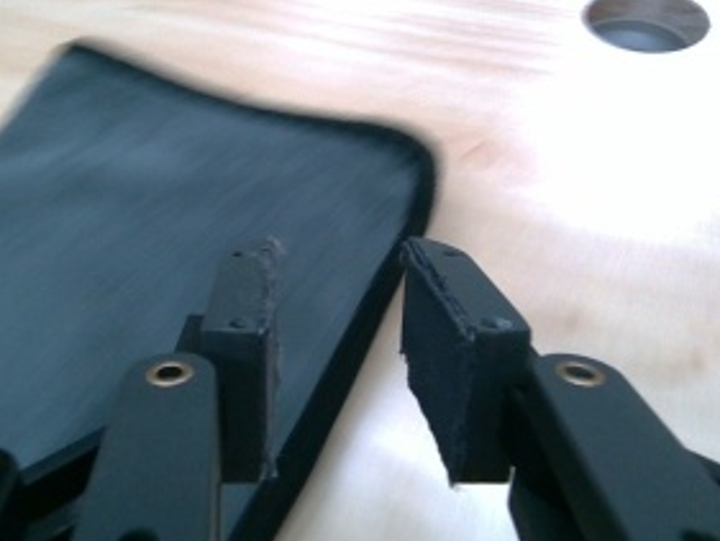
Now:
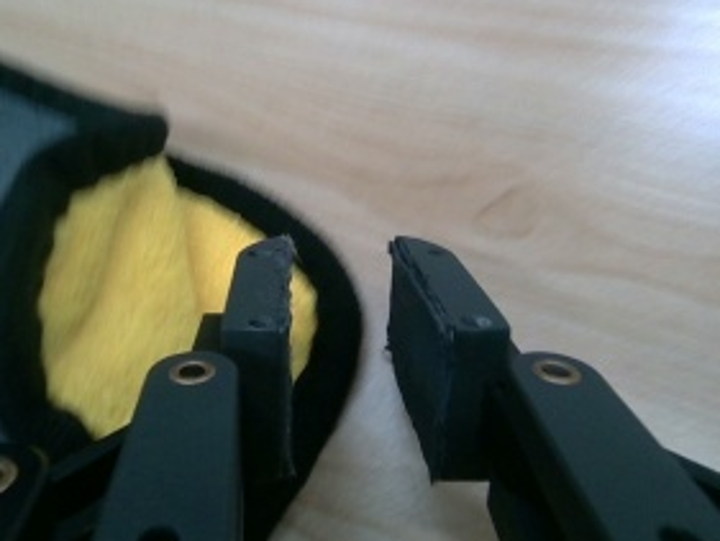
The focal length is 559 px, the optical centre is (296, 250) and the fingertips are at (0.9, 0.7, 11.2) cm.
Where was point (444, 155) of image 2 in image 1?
[440, 127]
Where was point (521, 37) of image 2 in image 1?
[480, 62]
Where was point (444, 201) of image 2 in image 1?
[441, 151]
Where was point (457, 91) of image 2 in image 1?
[444, 92]
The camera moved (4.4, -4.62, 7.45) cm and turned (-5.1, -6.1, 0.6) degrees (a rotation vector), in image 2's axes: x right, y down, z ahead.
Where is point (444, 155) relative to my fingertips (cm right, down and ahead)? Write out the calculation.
In image 1: (440, 127)
Lens distortion: small
Without the rotation = (440, 127) rotated by (5.1, 6.1, -0.6) degrees = (508, 66)
Parallax in y = 66 − 155 = -89 px
Pixels from centre = 66 − 250 = -184 px
Depth = (focal length × move down − pixels from centre × move ahead) ÷ parallax = (559 × (-4.62) − (-184) × 7.45) ÷ (-89) = (-2582.58 − (-1370.8)) ÷ (-89) = -1211.78 ÷ (-89) = 13.6 cm
Right of the camera = (x − centre x) × depth ÷ focal length = (444 − 296) × 13.6 ÷ 559 = 3.6 cm
Down from the camera = (y − centre y) × depth ÷ focal length = (155 − 250) × 13.6 ÷ 559 = -2.3 cm
From the fingertips = (right, down, depth) − fingertips = (3.6, -2.3, 13.6) − (0.9, 0.7, 11.2) = (2.7, -3.0, 2.4) cm
Between the fingers? no
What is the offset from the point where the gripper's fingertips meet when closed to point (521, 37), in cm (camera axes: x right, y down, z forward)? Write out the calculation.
In image 1: (480, 62)
Lens distortion: small
Without the rotation = (480, 62) rotated by (5.1, 6.1, -0.6) degrees = (554, -7)
Parallax in y = -7 − 37 = -44 px
Pixels from centre = -7 − 250 = -257 px
Depth = (focal length × move down − pixels from centre × move ahead) ÷ parallax = (559 × (-4.62) − (-257) × 7.45) ÷ (-44) = (-2582.58 − (-1914.65)) ÷ (-44) = -667.93 ÷ (-44) = 15.2 cm
Right of the camera = (x − centre x) × depth ÷ focal length = (521 − 296) × 15.2 ÷ 559 = 6.1 cm
Down from the camera = (y − centre y) × depth ÷ focal length = (37 − 250) × 15.2 ÷ 559 = -5.8 cm
From the fingertips = (right, down, depth) − fingertips = (6.1, -5.8, 15.2) − (0.9, 0.7, 11.2) = (5.2, -6.5, 4.0) cm
Between the fingers? no
